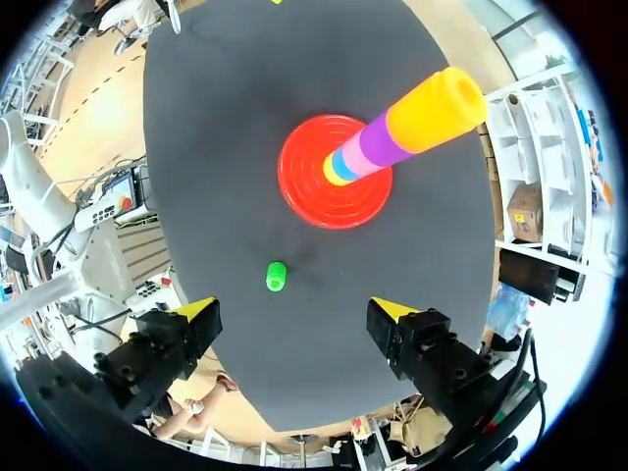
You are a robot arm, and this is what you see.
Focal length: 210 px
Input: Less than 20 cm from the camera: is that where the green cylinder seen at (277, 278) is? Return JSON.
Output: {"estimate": false}
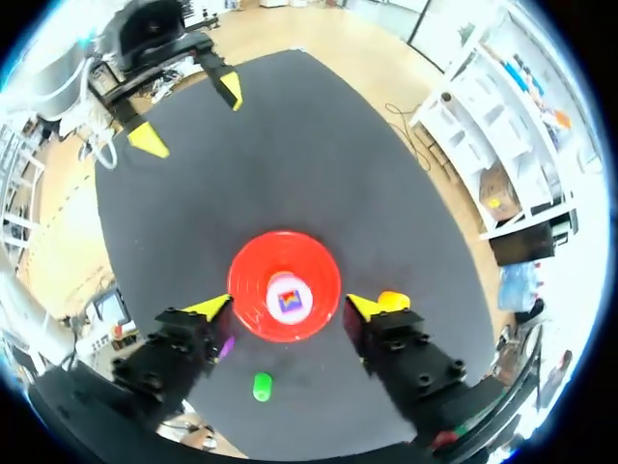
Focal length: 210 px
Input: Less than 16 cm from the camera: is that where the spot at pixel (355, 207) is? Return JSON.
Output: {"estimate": false}
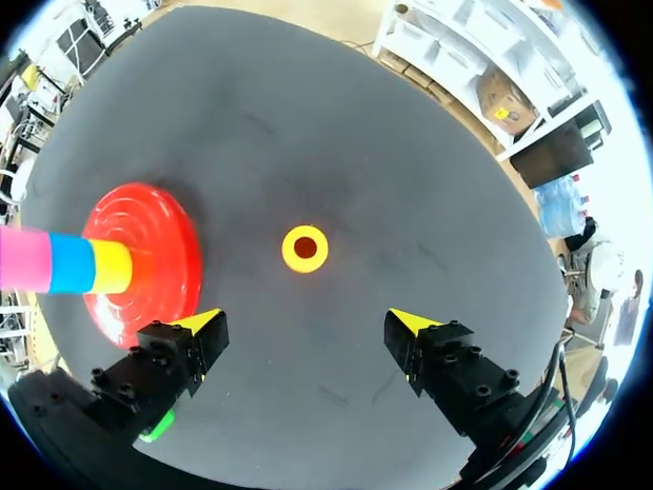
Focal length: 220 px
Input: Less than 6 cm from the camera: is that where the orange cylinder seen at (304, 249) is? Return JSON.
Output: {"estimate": false}
